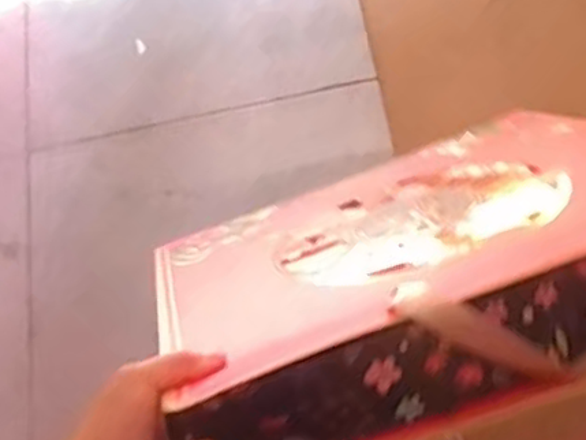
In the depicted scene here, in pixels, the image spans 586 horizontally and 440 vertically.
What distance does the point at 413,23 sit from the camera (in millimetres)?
1237

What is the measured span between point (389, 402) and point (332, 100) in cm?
80.9

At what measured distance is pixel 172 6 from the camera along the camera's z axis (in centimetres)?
135.5

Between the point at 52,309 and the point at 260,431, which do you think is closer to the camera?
the point at 260,431

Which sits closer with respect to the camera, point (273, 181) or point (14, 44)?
point (273, 181)

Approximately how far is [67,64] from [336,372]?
1.044 m

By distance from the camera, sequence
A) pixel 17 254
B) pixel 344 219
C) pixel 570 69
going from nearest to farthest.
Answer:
pixel 344 219
pixel 570 69
pixel 17 254

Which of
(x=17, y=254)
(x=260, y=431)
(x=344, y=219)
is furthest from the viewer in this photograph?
(x=17, y=254)

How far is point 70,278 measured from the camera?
1.260 metres

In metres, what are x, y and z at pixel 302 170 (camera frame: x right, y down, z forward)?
(0.014, -0.073, 1.190)

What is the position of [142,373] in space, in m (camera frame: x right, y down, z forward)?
(-0.082, 0.084, 0.457)

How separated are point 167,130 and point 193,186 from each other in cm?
11.1

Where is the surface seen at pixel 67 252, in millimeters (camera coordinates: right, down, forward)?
(-344, 48, 1274)

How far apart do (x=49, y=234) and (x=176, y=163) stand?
0.229 meters

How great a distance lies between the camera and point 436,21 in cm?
122.7

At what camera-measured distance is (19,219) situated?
1317mm

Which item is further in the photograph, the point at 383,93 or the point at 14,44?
the point at 14,44

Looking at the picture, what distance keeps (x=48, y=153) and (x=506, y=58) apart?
0.732 meters

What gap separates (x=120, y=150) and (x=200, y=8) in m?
0.270

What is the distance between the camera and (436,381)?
461 millimetres

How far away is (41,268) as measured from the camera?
1276 mm

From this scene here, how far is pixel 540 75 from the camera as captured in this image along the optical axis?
45.37 inches

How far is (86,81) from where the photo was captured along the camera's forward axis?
1344mm
